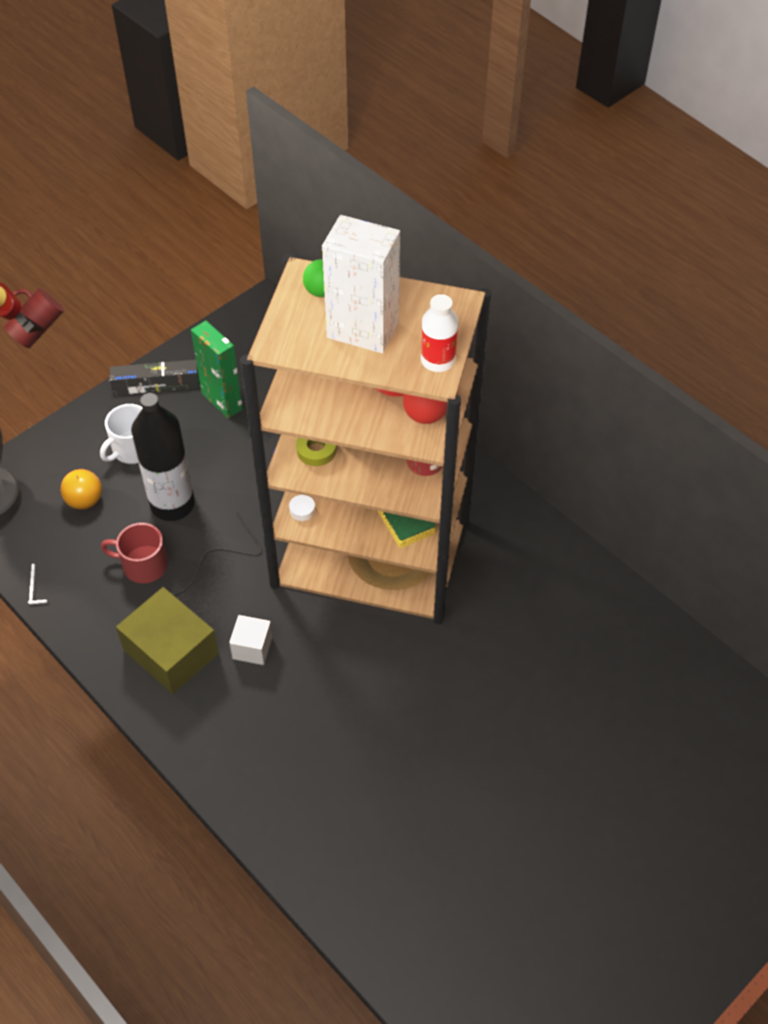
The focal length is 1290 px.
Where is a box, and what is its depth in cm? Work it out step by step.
Location: (361, 283)
Endpoints: (324, 283), (398, 284)
Size in the image = √((398 - 324)² + (284 - 283)²) = 74 px
Physical size ≈ 10.7 cm
Distance from the camera = focal length × physical size / size in the image = 1290 × 10.7 / 74 = 186.5 cm
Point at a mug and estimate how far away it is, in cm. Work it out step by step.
Location: (37, 313)
Endpoints: (9, 333), (46, 292)
Size in the image = √((46 - 9)² + (333 - 292)²) = 55 px
Physical size ≈ 11.5 cm
Distance from the camera = focal length × physical size / size in the image = 1290 × 11.5 / 55 = 269.7 cm
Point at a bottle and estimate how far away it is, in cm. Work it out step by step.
Location: (162, 460)
Endpoints: (139, 462), (184, 451)
Size in the image = √((184 - 139)² + (462 - 451)²) = 46 px
Physical size ≈ 8.6 cm
Distance from the camera = focal length × physical size / size in the image = 1290 × 8.6 / 46 = 241.2 cm
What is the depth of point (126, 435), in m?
2.61
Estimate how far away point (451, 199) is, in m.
4.07
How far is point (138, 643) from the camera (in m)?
2.24
